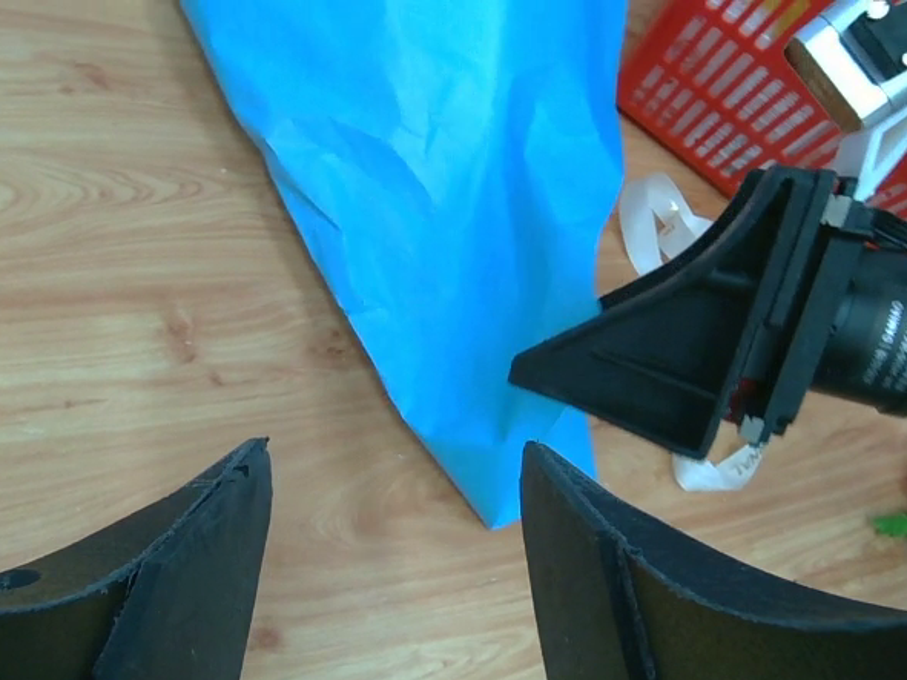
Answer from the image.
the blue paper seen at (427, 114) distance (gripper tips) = 275 mm
